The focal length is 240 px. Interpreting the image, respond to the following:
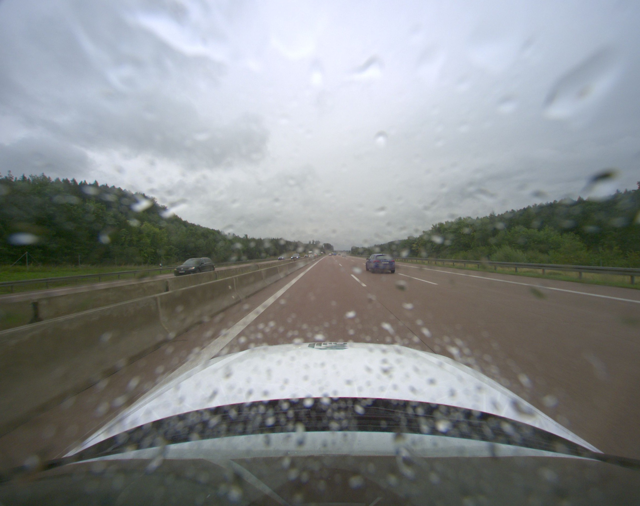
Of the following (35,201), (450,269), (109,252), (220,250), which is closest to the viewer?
(450,269)

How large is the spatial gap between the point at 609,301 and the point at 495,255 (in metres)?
21.3

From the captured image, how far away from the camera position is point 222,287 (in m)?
6.96

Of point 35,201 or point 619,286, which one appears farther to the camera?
point 35,201

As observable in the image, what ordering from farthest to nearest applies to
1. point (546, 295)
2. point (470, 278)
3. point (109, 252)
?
point (109, 252) > point (470, 278) > point (546, 295)

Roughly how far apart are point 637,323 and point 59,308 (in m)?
11.7

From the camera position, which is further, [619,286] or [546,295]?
[619,286]

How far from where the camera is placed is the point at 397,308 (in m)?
6.47

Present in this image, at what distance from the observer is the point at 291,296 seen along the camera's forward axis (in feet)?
27.7

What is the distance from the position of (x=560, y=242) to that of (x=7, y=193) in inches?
2811

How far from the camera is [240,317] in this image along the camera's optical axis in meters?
5.75

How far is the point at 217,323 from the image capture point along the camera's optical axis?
5.31 meters

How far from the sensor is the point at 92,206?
1504 inches

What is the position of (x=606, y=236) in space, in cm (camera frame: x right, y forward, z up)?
(5472, 4650, 298)

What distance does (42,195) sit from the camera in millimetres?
29849

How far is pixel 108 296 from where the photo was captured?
574 cm

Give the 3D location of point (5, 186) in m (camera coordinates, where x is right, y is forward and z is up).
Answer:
(-34.92, 26.23, 7.01)

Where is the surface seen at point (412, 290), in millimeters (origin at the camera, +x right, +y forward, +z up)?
(3479, 9436, -1507)

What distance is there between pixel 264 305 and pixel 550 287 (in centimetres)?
1127

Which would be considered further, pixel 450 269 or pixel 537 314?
pixel 450 269

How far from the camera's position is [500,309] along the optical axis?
631 centimetres

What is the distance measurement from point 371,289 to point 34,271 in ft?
111

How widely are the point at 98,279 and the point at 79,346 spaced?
26363 millimetres
